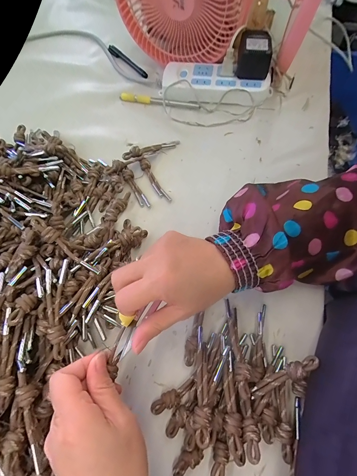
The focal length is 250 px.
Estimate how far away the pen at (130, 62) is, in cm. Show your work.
Opposite edges: (108, 46), (147, 78)
True size across the view ≈ 10.3 cm
Apparent size = √((147 - 108)² + (78 - 46)²) = 50 px
Distance from the camera = focal length × true size / apparent size = 250 × 10.3 / 50 = 51.5 cm
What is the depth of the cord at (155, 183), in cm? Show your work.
Opposite edges: (142, 158), (168, 201)
True size across the view ≈ 7.4 cm
Apparent size = √((168 - 142)² + (201 - 158)²) = 50 px
Distance from the camera = focal length × true size / apparent size = 250 × 7.4 / 50 = 37.0 cm
